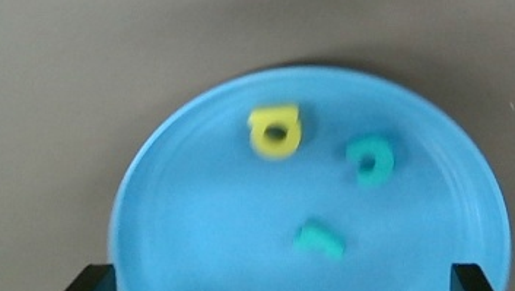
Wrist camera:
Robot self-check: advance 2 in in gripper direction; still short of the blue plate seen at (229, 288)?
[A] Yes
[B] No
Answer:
A
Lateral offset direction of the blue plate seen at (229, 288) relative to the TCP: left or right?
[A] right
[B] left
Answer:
B
